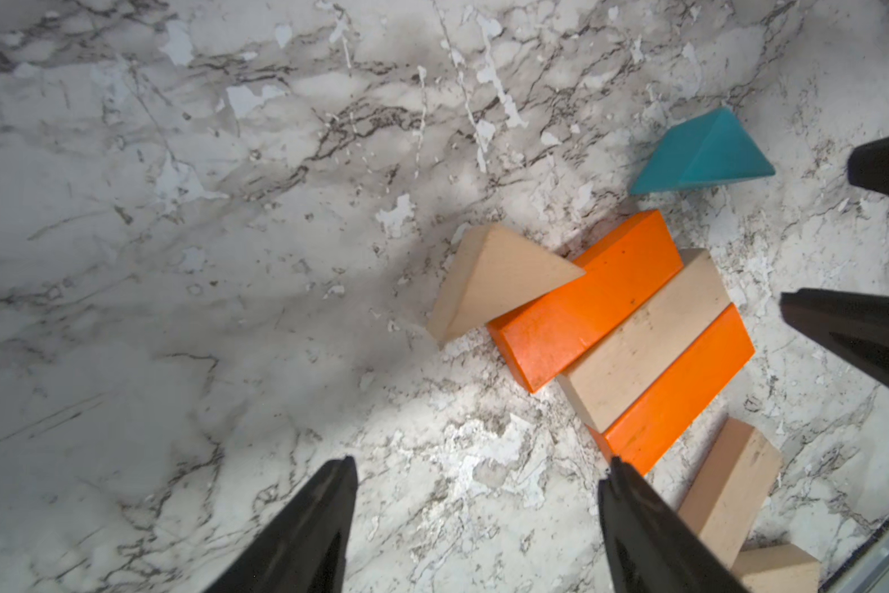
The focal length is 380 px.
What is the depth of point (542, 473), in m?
0.163
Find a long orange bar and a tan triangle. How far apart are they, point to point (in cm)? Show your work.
Long orange bar: pixel (545, 333), depth ≈ 14.7 cm
Tan triangle: pixel (504, 270), depth ≈ 13.1 cm
Offset across the image ≈ 2.9 cm
Depth offset = 14.7 - 13.1 = 1.6 cm
Straight-line distance = √(offset across the image² + depth offset²) = √(2.9² + 1.6²) = 3.3 cm
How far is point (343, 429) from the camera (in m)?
0.137
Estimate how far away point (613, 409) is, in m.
0.157
